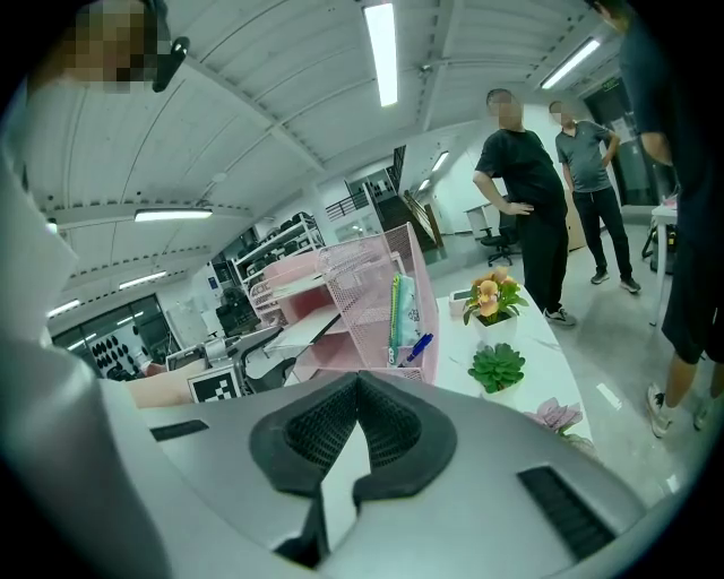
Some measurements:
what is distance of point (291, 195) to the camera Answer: 305.0 centimeters
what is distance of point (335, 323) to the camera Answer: 29.6 centimeters
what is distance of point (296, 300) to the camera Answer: 47.7 centimeters
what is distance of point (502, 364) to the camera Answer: 16.4 centimeters
